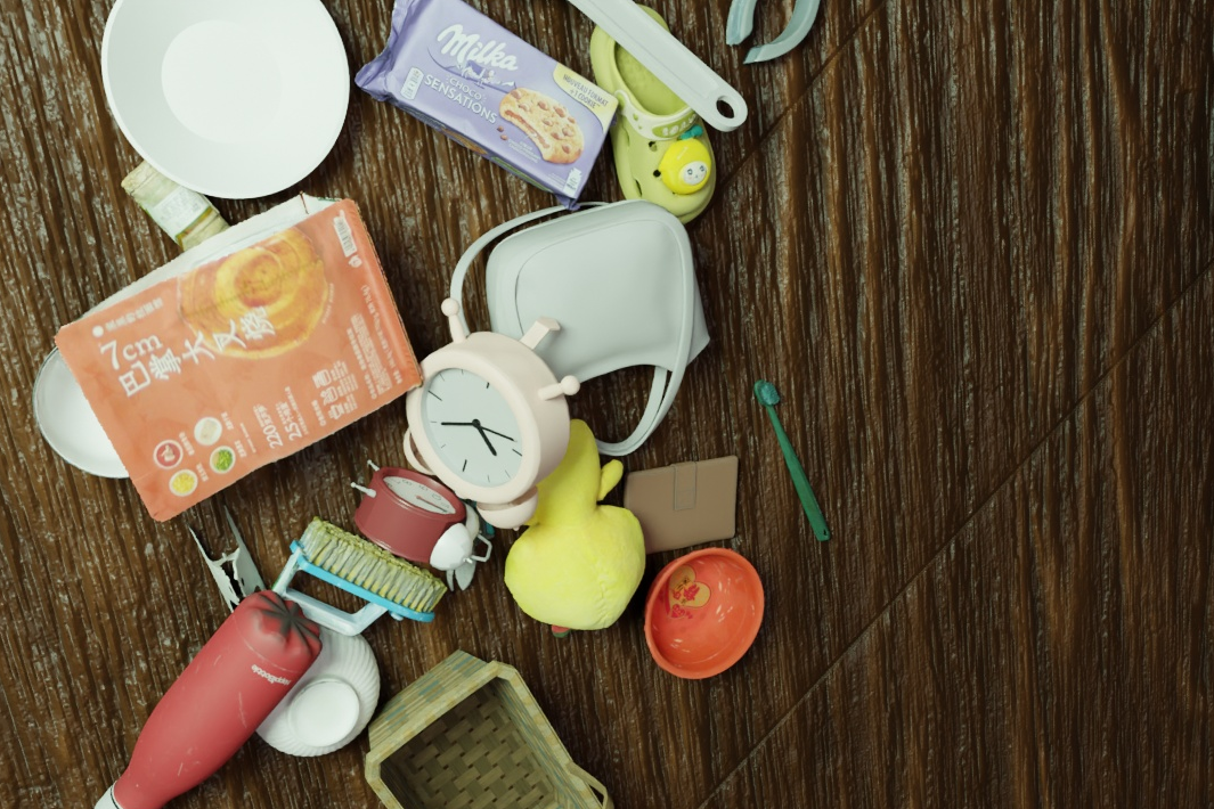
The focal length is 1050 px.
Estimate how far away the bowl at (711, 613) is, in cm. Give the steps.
Opposite edges: (705, 548), (705, 678)
Physical size across the line of sight ≈ 12.5 cm
Size in pixels = 678 − 548 = 130 px
Depth = focal length × physical size / size in pixels = 1050 × 12.5 / 130 = 101.0 cm
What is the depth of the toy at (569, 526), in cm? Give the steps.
Opposite edges: (622, 463), (542, 622)
Physical size across the line of sight ≈ 15.7 cm
Size in pixels = √((622 − 542)² + (622 − 463)²) = 178 px
Depth = focal length × physical size / size in pixels = 1050 × 15.7 / 178 = 92.6 cm
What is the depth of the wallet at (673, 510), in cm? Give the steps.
Opposite edges: (623, 500), (736, 500)
Physical size across the line of sight ≈ 10.8 cm
Size in pixels = 736 − 623 = 113 px
Depth = focal length × physical size / size in pixels = 1050 × 10.8 / 113 = 100.4 cm
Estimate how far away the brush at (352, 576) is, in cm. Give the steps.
Opposite edges: (289, 548), (434, 617)
Physical size across the line of sight ≈ 13.4 cm
Size in pixels = √((434 − 289)² + (617 − 548)²) = 161 px
Depth = focal length × physical size / size in pixels = 1050 × 13.4 / 161 = 87.4 cm
